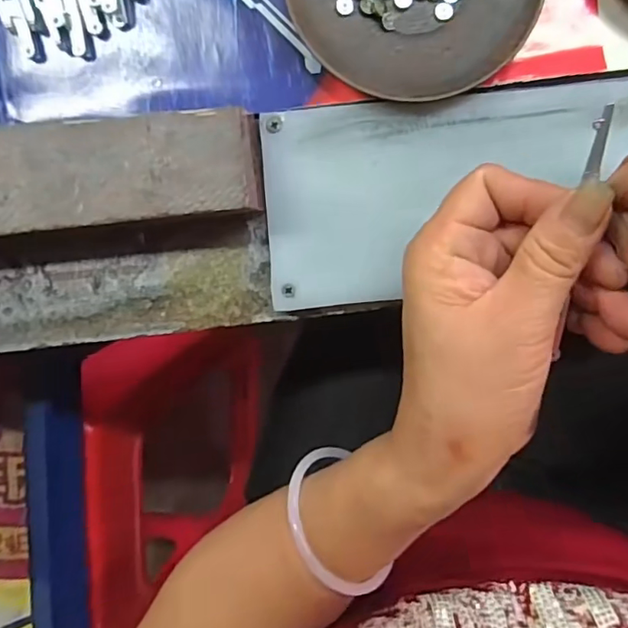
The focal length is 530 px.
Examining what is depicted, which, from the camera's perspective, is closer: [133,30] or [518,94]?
[518,94]

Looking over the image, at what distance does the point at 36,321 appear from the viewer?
0.947ft

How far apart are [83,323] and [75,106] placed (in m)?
0.106

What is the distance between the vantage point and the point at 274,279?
259mm

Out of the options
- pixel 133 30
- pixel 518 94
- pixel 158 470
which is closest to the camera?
pixel 518 94

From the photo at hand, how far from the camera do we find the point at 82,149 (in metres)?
0.239

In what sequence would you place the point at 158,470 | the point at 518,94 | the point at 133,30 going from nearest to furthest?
the point at 518,94 → the point at 133,30 → the point at 158,470

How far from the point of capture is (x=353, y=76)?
228 millimetres

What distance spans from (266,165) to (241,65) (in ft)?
0.166

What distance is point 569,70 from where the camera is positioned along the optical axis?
0.223 meters

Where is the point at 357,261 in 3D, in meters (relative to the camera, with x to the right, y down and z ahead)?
(0.022, -0.027, 0.248)

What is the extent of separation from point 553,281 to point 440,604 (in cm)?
17.4

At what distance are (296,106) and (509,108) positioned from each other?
0.101m

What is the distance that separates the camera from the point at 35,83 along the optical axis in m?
0.267

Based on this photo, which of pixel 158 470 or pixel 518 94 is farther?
pixel 158 470

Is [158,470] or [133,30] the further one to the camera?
[158,470]

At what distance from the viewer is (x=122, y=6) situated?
25.2 centimetres

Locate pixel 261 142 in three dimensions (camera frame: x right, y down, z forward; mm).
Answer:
(-23, -83, 248)

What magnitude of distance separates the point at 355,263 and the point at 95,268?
129 millimetres

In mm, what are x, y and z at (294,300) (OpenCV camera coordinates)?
(-7, -9, 260)

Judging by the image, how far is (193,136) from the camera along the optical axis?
229mm

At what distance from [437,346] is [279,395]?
26.0 centimetres

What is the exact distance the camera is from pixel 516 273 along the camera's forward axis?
178 mm
